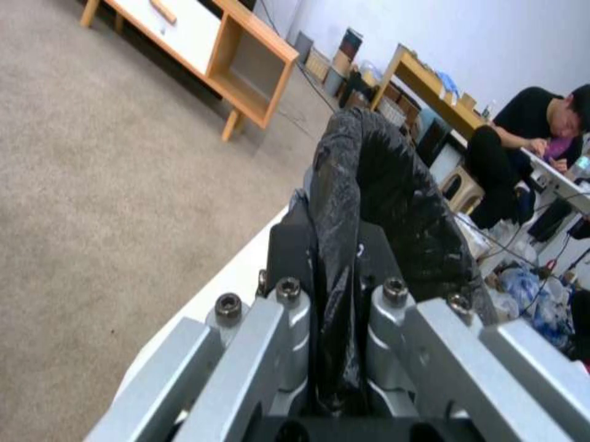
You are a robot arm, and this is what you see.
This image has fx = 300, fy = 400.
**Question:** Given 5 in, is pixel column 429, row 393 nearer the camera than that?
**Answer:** yes

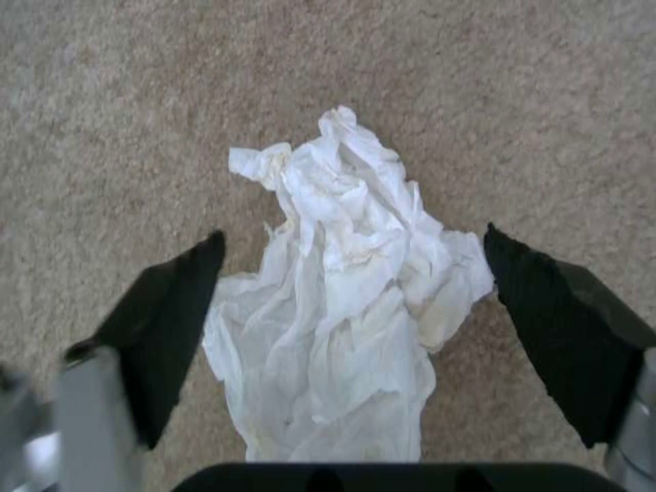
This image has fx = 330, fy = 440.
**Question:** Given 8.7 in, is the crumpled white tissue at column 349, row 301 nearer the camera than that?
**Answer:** yes

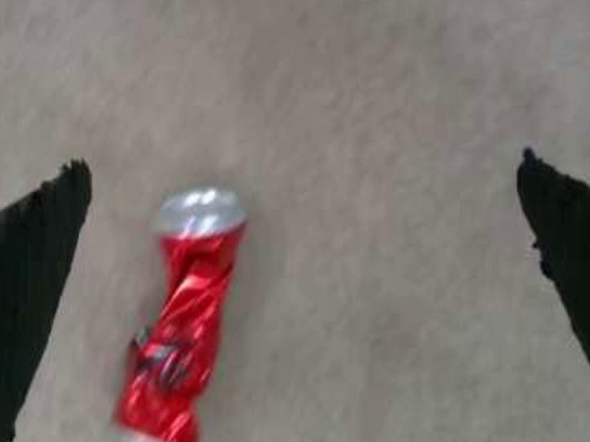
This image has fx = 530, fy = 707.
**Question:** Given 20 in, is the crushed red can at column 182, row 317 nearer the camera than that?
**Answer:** yes

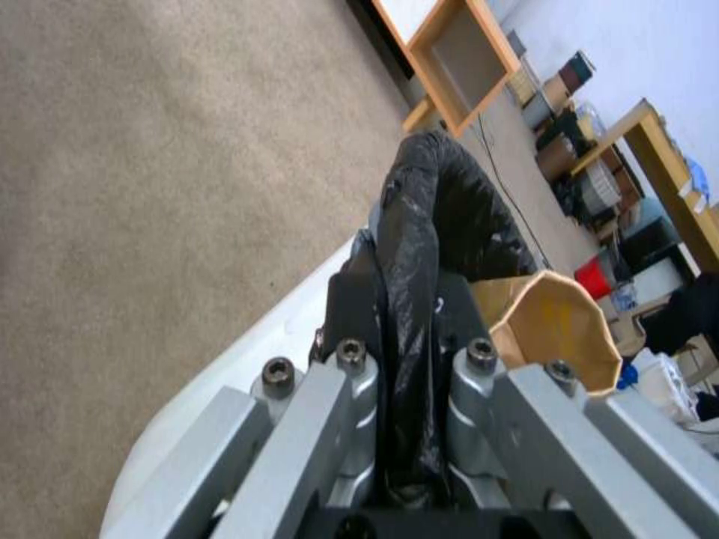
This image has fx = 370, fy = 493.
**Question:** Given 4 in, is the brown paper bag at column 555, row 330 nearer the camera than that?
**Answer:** no

